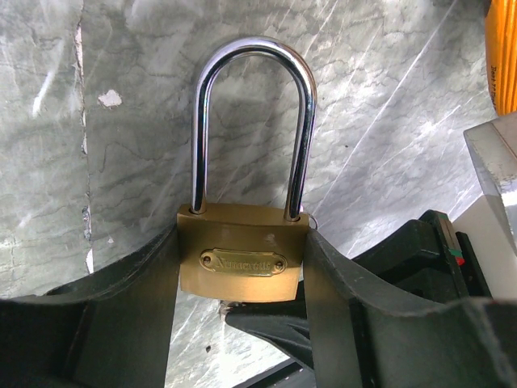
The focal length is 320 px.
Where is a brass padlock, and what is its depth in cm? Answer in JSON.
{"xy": [241, 250], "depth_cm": 13.8}
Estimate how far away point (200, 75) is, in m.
0.113
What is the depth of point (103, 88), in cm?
10.3
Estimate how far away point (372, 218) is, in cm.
25.9
